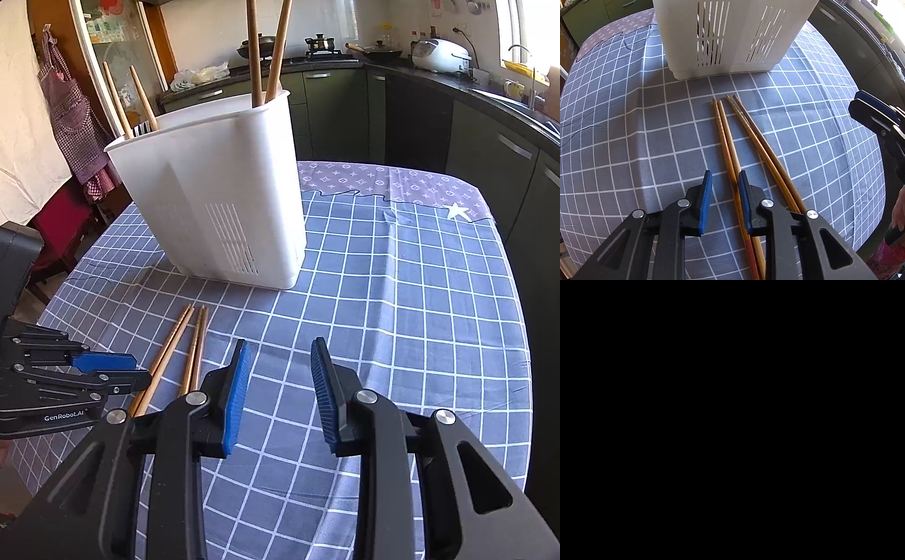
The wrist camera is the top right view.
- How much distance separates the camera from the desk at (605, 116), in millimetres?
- Close to 128 mm.
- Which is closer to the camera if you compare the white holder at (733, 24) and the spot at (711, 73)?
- The white holder at (733, 24), I think.
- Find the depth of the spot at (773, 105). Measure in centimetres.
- The spot at (773, 105) sits about 16.6 cm away.
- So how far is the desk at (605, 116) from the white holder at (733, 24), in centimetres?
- Approximately 17.0 cm.
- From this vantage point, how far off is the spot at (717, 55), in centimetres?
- It's 13.0 cm away.
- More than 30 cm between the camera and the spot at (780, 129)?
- no
